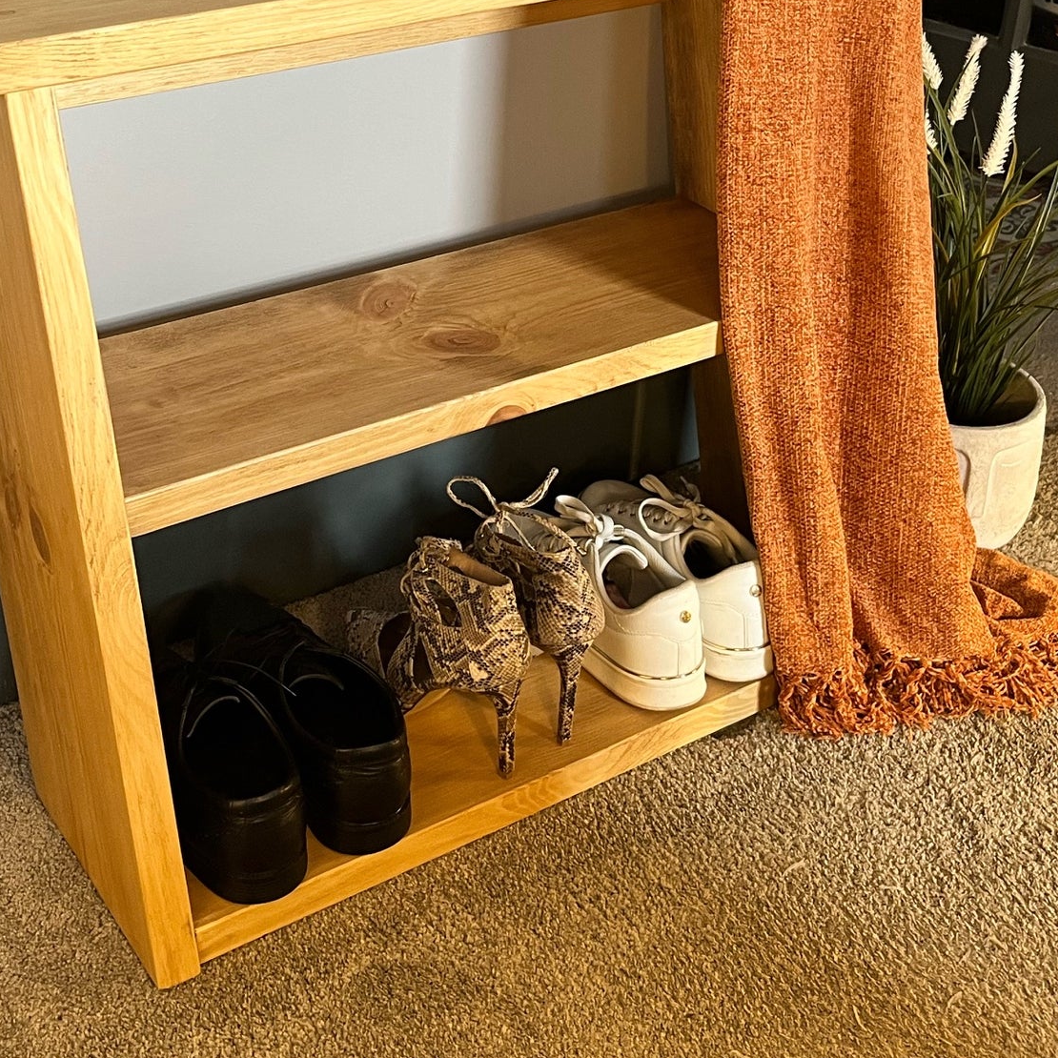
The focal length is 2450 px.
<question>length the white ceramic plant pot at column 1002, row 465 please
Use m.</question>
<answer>around 0.16 metres</answer>
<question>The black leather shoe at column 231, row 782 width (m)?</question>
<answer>around 0.10 metres</answer>
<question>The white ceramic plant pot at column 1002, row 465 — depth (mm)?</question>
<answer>around 2214 millimetres</answer>
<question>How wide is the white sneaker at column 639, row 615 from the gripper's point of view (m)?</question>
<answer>around 0.11 metres</answer>
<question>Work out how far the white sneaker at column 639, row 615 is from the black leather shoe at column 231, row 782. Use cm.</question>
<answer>around 37 centimetres</answer>
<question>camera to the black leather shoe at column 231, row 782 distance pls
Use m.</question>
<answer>around 1.81 metres</answer>
